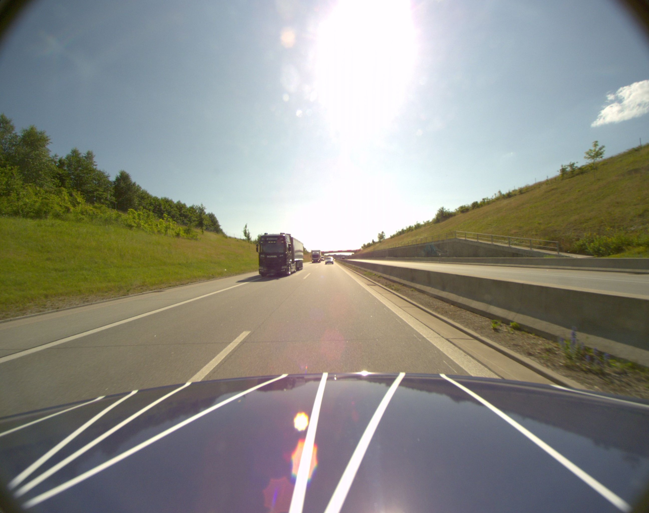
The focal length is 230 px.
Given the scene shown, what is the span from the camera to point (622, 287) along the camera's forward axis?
8.46 meters

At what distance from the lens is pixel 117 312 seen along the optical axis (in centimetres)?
781

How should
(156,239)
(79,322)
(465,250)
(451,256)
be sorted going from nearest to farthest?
(79,322)
(156,239)
(465,250)
(451,256)

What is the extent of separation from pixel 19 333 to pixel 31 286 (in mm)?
5502

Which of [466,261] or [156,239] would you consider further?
[466,261]

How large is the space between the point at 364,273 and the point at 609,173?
37.1m

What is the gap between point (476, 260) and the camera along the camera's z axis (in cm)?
2559

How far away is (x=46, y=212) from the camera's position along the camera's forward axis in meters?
16.6

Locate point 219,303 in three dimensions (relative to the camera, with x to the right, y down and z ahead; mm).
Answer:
(-4104, 1719, 8773)

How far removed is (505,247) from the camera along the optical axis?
24.0m

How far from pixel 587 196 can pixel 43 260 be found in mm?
48147

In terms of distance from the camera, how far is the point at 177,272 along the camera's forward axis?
17868mm

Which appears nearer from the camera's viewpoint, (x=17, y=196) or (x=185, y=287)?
(x=185, y=287)

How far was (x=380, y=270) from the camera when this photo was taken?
1576cm

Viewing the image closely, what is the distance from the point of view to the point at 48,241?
546 inches

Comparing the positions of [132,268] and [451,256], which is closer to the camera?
[132,268]

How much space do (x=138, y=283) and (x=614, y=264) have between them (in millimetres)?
27846

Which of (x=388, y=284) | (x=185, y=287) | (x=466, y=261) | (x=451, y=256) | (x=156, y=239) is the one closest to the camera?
(x=388, y=284)

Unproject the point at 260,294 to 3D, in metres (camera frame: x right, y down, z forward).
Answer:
(-3.05, 1.65, 10.68)

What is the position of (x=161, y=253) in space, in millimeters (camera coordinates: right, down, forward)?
(-14879, -472, 20693)

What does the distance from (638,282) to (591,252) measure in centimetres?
1165

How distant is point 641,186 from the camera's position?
21.7 meters

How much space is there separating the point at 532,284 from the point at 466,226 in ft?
125
